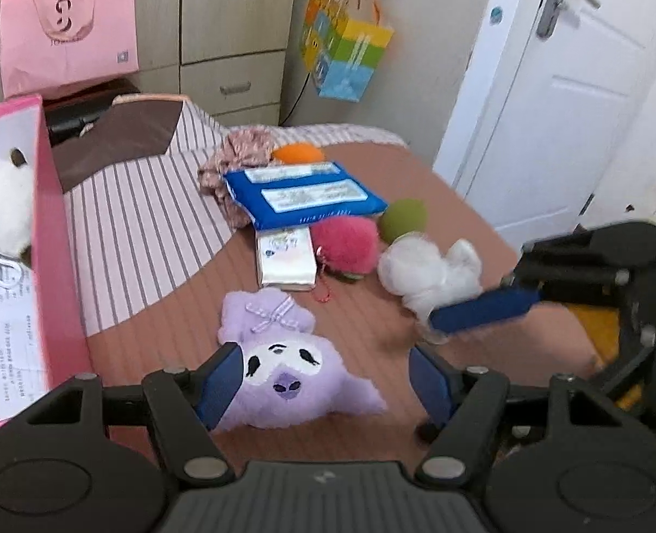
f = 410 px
- How far back is the point at (311, 38) relative to the fluffy white toy at (426, 269), as seen by the camera in metres?
- About 0.571 m
- How far off is the point at (509, 514) from whoever took this picture in metres?
- About 0.048 m
- Tell me the distance from the camera to the pink pompom at (348, 247). Answer in metres.
- About 0.310 m
- What's the camera's distance to the purple plush at (285, 367) in metres?
- About 0.225 m
